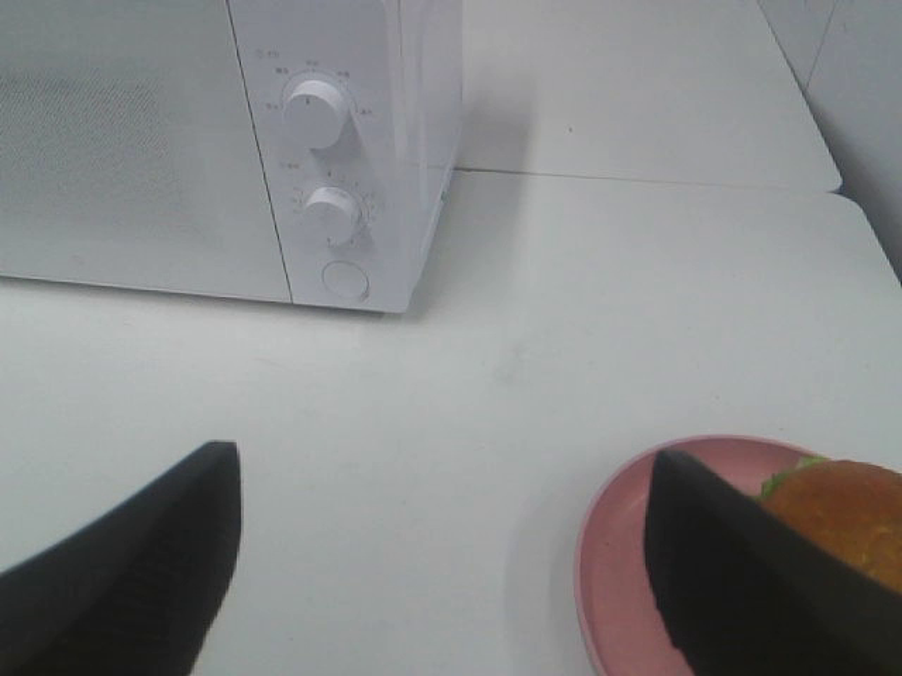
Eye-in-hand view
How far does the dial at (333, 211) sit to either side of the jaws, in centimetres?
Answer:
Left 7.2 cm
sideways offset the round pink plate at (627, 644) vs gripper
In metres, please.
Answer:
Right 0.096 m
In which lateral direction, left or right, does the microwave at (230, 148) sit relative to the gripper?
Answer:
Left
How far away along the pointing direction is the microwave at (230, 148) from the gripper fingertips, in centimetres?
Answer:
37.9 cm
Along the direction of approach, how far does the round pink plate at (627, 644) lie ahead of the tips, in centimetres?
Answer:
18.1 cm
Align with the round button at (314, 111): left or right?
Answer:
Left
